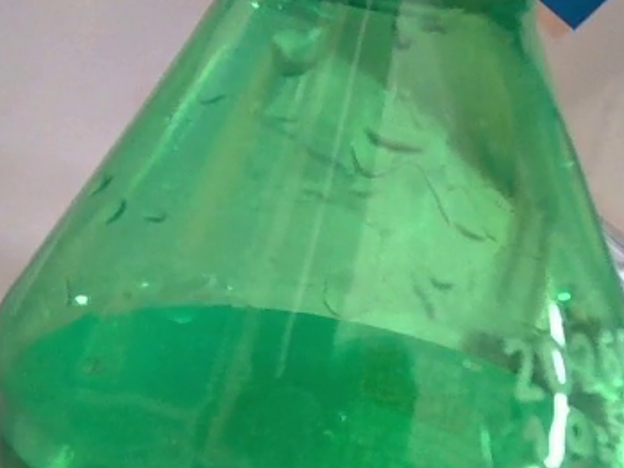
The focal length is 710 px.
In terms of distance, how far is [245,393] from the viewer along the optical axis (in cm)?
4.9

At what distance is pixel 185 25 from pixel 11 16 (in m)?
0.143

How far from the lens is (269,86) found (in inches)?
2.50

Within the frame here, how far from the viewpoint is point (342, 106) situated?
6.1 centimetres

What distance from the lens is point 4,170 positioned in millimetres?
455

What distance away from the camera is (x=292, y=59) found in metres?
0.065

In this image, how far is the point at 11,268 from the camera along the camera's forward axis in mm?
424

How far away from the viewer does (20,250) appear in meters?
0.432

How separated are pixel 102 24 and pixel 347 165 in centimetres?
55.4

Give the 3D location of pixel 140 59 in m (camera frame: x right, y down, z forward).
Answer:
(-0.136, -0.138, 0.560)

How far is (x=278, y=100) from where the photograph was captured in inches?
2.46

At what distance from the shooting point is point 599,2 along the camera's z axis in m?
0.624

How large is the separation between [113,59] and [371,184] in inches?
20.90

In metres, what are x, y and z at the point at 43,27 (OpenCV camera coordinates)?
(-0.204, -0.156, 0.531)

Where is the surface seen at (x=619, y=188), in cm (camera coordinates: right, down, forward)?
(30.4, -4.4, 72.6)
